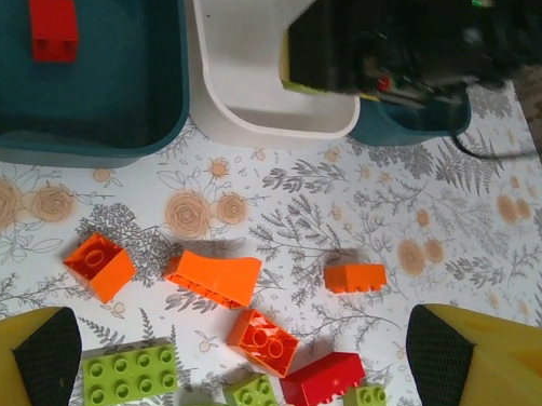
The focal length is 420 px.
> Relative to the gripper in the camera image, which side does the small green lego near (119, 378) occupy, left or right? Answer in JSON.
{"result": "left"}
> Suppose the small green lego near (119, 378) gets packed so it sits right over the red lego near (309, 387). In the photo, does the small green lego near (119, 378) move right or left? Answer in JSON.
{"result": "right"}
